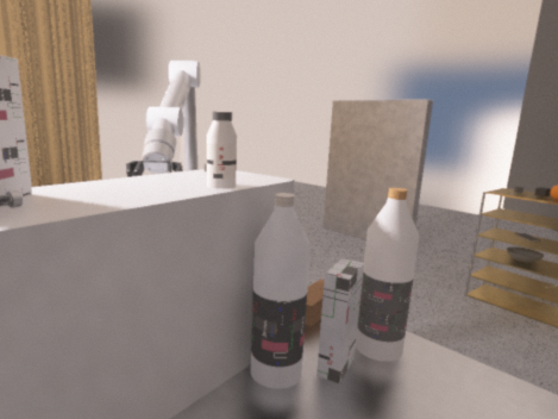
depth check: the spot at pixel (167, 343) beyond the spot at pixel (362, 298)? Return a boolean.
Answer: False
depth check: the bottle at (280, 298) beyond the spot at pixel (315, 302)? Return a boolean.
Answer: False
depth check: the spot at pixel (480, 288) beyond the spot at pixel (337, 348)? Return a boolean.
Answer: True
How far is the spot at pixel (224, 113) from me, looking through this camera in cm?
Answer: Approx. 56.6 cm
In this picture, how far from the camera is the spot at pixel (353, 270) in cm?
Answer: Approx. 64.4 cm
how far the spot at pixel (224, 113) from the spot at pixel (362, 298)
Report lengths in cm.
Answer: Approx. 41.8 cm
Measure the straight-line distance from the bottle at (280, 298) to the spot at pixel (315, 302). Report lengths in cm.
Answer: Approx. 25.6 cm
